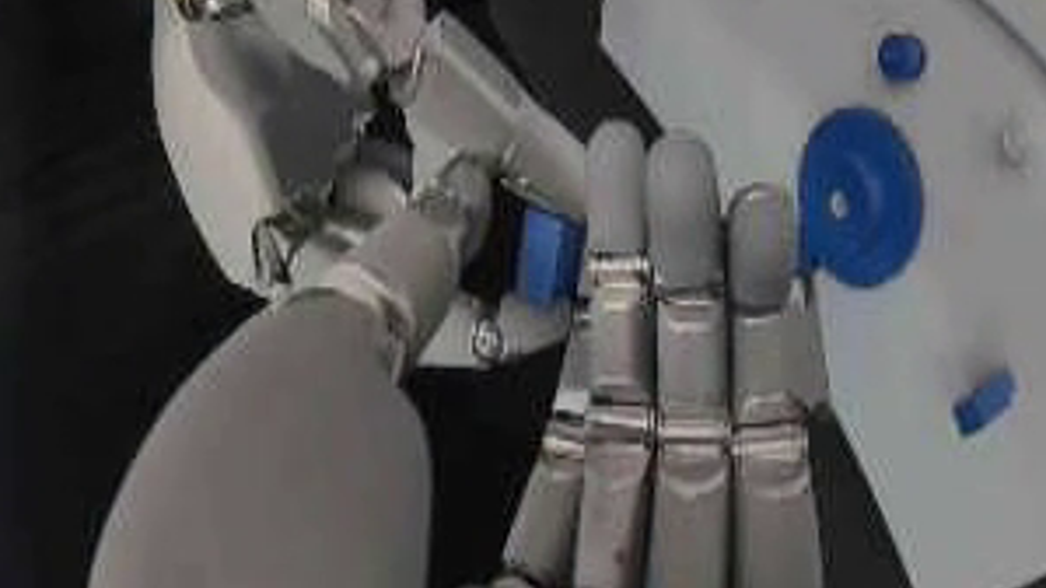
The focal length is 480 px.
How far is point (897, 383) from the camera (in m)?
0.15
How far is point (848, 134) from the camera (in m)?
0.14
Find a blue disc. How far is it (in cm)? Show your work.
Position in the image: (858, 176)
Endpoints: (860, 110), (860, 285)
Size in the image = 285 − 110 = 175 px
True size ≈ 5.5 cm
Depth = focal length × true size ÷ size in the image = 480 × 5.5 ÷ 175 = 15.1 cm
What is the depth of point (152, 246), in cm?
89.0
